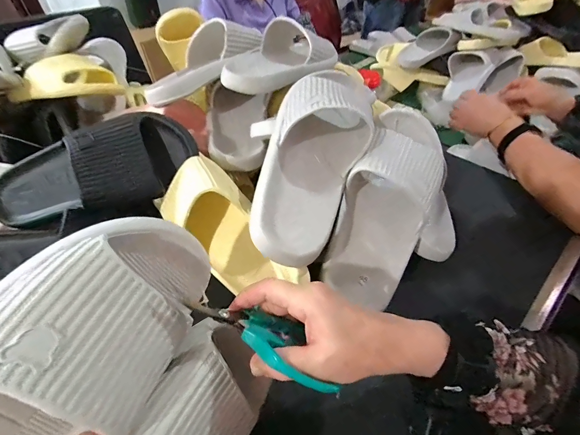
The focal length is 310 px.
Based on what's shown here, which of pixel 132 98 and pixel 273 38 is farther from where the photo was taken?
pixel 273 38

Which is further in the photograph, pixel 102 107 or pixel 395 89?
pixel 395 89

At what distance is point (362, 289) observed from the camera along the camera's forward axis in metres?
0.37

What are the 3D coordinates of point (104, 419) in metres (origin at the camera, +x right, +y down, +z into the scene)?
(-0.107, 0.116, 0.179)

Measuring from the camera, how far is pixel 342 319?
0.776 ft

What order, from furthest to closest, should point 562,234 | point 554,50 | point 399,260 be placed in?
point 554,50 → point 562,234 → point 399,260

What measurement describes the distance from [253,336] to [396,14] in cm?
203.4

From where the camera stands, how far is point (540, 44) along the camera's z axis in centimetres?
94.4

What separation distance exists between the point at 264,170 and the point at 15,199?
350 mm

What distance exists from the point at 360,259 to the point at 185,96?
0.38 m

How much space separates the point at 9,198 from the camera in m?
0.42

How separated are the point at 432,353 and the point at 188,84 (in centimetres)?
48.5

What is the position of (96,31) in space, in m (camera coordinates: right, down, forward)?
(-0.677, -0.650, 1.086)

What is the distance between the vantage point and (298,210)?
1.130 ft

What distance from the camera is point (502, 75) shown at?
1.00 meters

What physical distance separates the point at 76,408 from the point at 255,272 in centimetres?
20.8

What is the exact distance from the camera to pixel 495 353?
0.26 metres

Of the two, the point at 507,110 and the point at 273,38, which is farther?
the point at 273,38

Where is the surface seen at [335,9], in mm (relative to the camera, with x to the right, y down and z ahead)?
(262, -1203, 1795)

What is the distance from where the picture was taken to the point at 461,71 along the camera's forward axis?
3.217ft

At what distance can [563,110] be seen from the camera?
73.5 cm

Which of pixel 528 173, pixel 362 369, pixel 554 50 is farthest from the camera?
pixel 554 50

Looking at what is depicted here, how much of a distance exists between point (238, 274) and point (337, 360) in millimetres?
174
